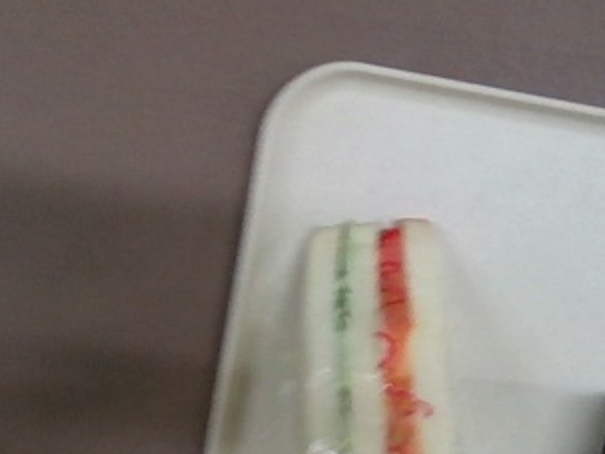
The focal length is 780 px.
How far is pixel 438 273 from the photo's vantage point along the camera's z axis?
316mm

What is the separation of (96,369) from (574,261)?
0.21 metres

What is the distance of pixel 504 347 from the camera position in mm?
326

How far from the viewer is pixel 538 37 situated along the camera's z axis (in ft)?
1.05

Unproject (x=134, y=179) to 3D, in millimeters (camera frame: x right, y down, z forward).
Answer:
(-71, -20, 326)

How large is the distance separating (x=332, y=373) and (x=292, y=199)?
77 millimetres

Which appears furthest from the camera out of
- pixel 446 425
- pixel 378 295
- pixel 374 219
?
pixel 374 219

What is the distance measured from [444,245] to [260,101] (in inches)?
3.79

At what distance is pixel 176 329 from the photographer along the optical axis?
331mm

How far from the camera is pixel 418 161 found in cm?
32.2

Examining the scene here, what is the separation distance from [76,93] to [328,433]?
173 millimetres

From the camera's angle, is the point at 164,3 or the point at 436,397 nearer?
the point at 436,397

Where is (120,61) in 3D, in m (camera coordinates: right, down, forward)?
(-0.075, -0.068, 0.323)

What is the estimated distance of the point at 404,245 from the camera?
31.6cm

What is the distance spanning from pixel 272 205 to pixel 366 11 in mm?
86

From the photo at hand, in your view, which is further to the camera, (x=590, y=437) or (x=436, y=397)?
(x=590, y=437)

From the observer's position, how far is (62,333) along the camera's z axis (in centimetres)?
33.2

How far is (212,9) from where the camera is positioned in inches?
12.63

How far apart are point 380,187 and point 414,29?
0.211 ft

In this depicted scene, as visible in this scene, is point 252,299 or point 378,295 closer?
point 378,295

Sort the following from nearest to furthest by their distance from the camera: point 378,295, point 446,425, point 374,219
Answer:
1. point 446,425
2. point 378,295
3. point 374,219

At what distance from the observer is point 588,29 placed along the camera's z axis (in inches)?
12.53

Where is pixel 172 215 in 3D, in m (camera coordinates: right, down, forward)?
(-0.055, -0.005, 0.327)
